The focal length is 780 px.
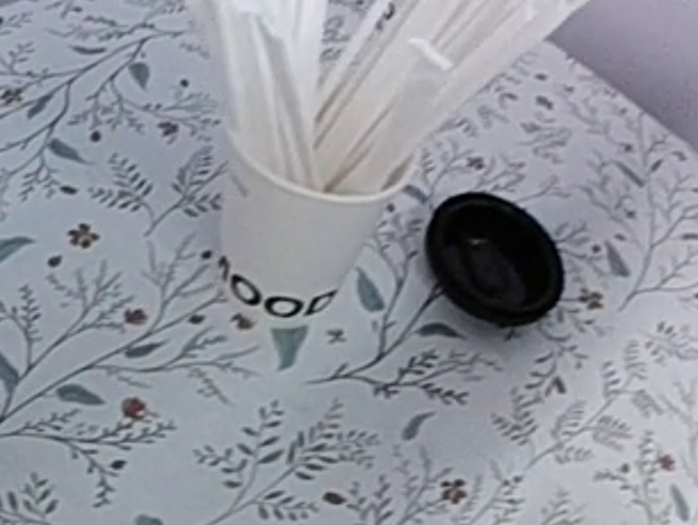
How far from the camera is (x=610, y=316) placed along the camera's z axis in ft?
1.588

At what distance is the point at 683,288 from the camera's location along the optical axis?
52.6cm

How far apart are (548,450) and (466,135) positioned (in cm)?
25.0

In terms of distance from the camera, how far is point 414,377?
1.337ft

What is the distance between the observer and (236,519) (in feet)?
1.075

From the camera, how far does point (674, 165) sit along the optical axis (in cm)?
63.0

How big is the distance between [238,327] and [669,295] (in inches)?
12.09

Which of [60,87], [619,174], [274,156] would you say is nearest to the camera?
[274,156]

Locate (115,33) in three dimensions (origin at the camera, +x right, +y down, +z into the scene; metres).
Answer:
(-0.166, -0.170, 0.534)

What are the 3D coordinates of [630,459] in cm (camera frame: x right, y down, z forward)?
(16.2, 10.8, 41.4)

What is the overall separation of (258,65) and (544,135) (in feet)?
1.133

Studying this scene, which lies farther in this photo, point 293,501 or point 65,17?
point 65,17

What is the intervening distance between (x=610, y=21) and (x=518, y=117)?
0.209m

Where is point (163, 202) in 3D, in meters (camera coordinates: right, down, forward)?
(-0.106, -0.035, 0.438)

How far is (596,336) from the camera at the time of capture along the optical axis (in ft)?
1.536

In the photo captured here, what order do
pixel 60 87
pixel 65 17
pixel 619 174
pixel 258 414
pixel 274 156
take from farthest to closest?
pixel 619 174
pixel 65 17
pixel 60 87
pixel 258 414
pixel 274 156

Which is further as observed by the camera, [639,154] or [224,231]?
[639,154]

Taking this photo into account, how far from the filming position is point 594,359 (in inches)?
17.89

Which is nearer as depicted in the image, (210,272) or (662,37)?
(210,272)

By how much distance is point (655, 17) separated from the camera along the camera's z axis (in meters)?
0.682

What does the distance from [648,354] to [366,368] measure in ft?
0.643

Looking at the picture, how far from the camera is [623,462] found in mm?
412
